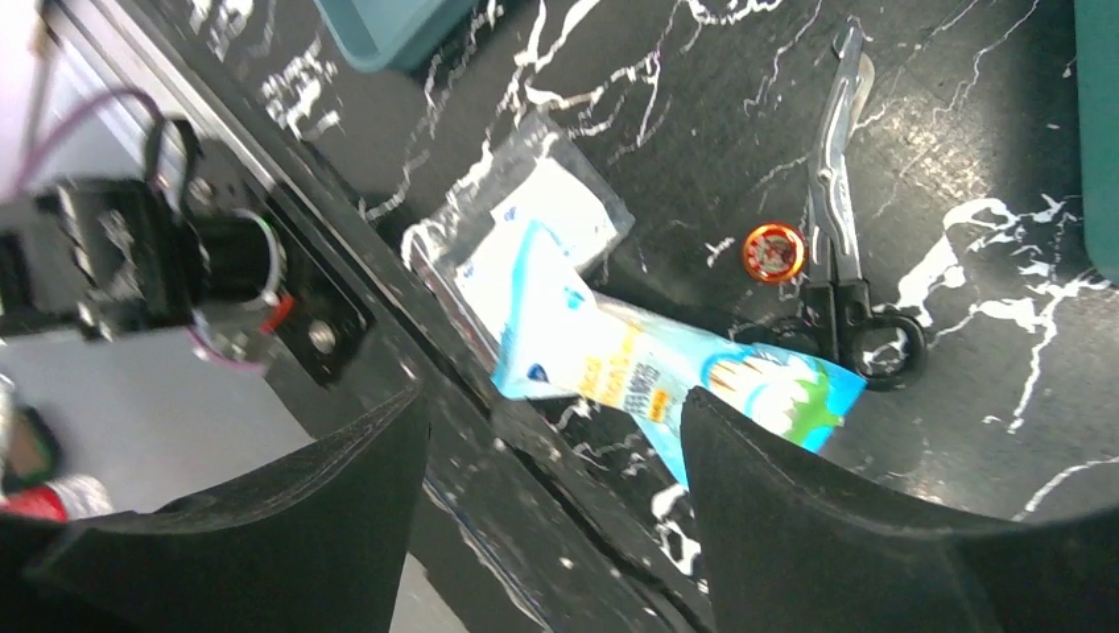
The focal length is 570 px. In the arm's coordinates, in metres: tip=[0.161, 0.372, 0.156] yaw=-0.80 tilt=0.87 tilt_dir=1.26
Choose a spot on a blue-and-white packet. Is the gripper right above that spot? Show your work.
Blue-and-white packet: pixel (634, 356)
Going straight down, the gripper lands at: (672, 338)
Error right in the image ≈ -0.016 m
Error up in the image ≈ -0.009 m
Image right, in the arm's axes = (cos(yaw), sin(yaw)) = (cos(-0.80), sin(-0.80)) = (0.697, -0.717)
Image up, in the arm's axes = (-sin(yaw), cos(yaw)) = (0.717, 0.697)
Move = error right · image right + error up · image up = -0.016 · (0.697, -0.717) + (-0.009) · (0.717, 0.697) = (-0.018, 0.005) m
Goal = tip + move = (0.161, 0.372) + (-0.018, 0.005) = (0.143, 0.377) m
Distance to move = √((-0.018)² + 0.005²) = 0.019 m
Lined up (within 0.02 m)? 0.019 < 0.02, so yes
